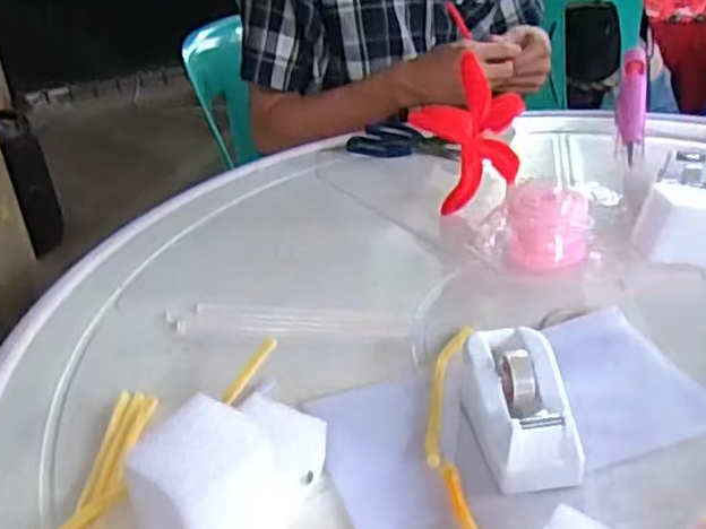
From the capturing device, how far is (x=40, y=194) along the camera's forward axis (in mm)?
1972

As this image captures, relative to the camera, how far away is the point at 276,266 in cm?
66.8

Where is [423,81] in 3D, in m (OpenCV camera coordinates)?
(0.086, -0.223, 0.954)

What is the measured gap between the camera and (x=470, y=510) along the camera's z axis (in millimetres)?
426

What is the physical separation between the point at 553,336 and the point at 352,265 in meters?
0.192

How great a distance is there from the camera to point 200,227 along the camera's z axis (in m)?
0.724

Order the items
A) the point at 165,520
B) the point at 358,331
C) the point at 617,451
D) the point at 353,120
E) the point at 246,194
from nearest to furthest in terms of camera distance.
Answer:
1. the point at 165,520
2. the point at 617,451
3. the point at 358,331
4. the point at 246,194
5. the point at 353,120

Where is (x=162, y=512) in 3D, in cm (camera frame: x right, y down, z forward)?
(-8.9, 11.6, 36.2)

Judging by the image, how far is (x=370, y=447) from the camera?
478 mm

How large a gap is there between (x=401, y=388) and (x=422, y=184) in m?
0.304

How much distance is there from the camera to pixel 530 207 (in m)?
0.633

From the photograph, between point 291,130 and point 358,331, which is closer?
point 358,331

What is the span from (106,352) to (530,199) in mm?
351

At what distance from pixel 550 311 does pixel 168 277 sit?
31.3 centimetres

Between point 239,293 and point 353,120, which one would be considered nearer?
point 239,293

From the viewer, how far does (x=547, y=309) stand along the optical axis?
0.581 metres

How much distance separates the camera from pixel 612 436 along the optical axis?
0.476 metres

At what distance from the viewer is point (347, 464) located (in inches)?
18.32

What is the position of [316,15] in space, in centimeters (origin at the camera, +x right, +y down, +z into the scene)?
(-4.7, -31.5, 98.7)

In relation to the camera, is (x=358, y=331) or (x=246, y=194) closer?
(x=358, y=331)

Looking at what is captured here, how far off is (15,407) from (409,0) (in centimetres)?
73.1

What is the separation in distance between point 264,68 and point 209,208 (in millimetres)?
317

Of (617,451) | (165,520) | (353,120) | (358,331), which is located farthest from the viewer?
(353,120)
